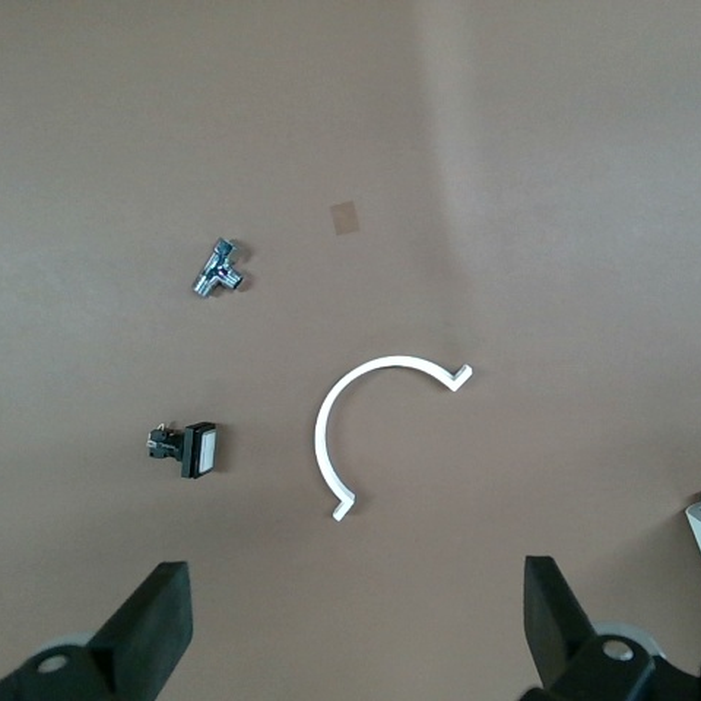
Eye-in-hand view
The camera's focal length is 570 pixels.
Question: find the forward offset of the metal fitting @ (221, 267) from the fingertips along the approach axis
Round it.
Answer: 40 cm

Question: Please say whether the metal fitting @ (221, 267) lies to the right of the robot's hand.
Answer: no

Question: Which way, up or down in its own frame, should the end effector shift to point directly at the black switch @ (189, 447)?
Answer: down

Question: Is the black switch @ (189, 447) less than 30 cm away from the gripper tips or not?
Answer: no

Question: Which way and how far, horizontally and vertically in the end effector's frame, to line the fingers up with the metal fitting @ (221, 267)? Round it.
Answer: 16 cm left, then 11 cm up

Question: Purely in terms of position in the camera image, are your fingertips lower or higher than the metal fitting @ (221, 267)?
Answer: lower

